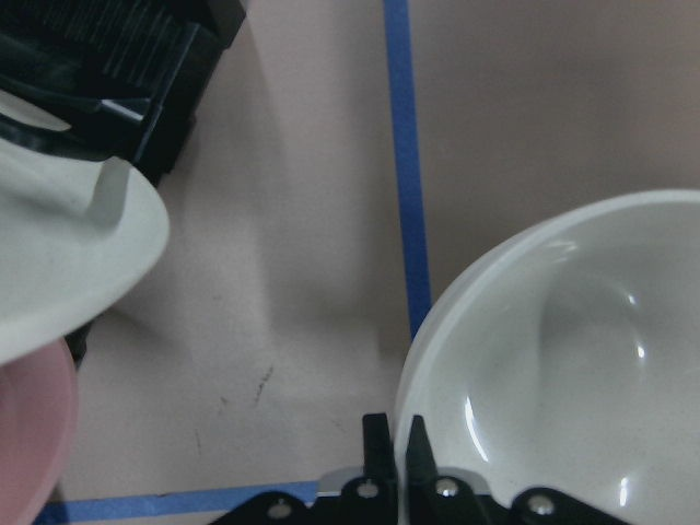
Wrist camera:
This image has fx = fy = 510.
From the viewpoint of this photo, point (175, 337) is 21.7 cm away.
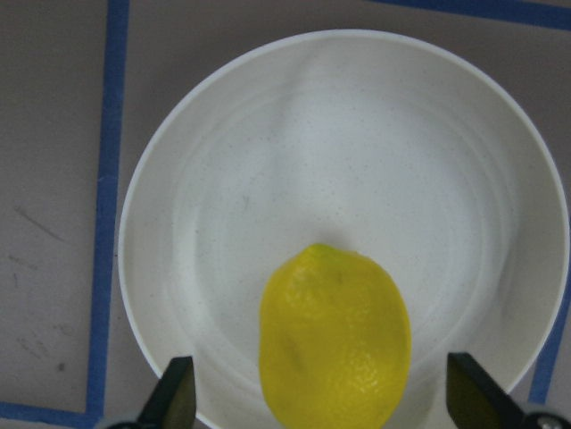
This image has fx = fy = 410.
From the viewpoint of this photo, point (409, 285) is 20.9 cm away.
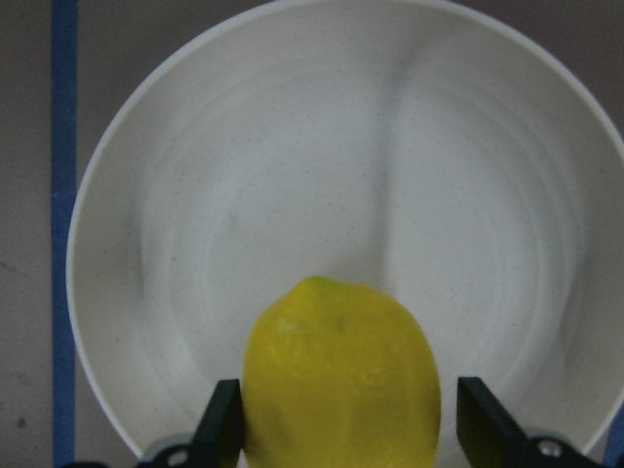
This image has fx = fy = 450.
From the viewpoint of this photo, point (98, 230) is 16.0 cm away.
